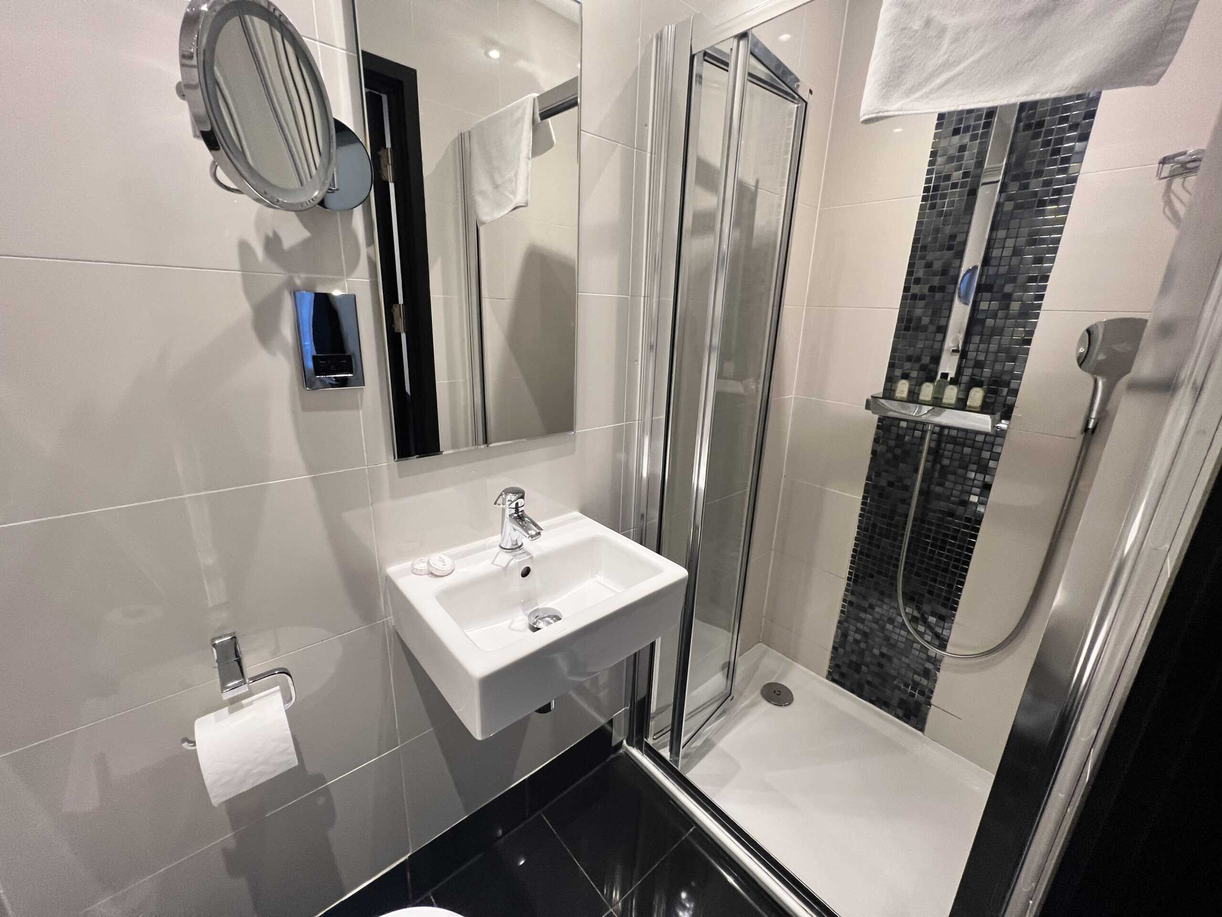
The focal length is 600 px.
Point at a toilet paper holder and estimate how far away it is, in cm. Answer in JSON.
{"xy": [238, 674], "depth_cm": 70.2}
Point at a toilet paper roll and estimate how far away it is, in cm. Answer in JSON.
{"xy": [245, 745], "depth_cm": 66.9}
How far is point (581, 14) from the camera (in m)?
0.79
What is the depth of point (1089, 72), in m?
0.53
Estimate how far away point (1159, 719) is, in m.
0.41
